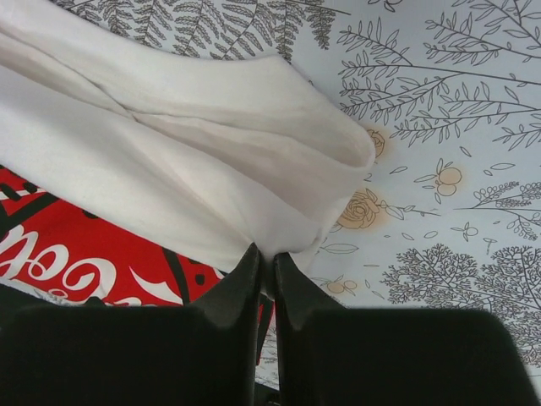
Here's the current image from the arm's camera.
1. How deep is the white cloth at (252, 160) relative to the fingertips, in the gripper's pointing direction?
5.0 centimeters
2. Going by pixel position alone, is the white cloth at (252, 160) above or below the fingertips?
above
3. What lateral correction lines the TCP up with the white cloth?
left 0.9 centimeters
